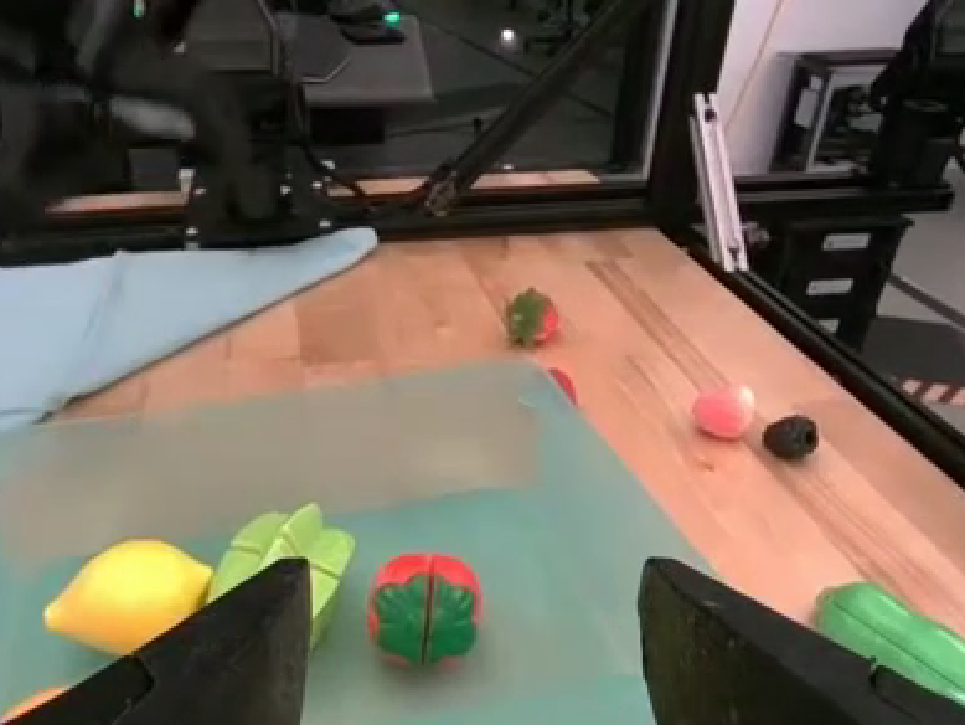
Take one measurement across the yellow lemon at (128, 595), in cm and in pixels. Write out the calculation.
True span: about 5.2 cm
Opposite edges: (68, 635), (188, 556)
Span in the image = sqrt((188 - 68)^2 + (635 - 556)^2) = 144 px
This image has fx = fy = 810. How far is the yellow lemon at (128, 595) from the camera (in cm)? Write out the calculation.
Depth = focal length * true span / span in the image = 810 * 5.2 / 144 = 29.2 cm
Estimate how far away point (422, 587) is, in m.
0.29
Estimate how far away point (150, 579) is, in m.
0.30
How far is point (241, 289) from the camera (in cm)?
59.3
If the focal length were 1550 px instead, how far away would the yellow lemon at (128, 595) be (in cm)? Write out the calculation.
Depth = focal length * true span / span in the image = 1550 * 5.2 / 144 = 56.0 cm
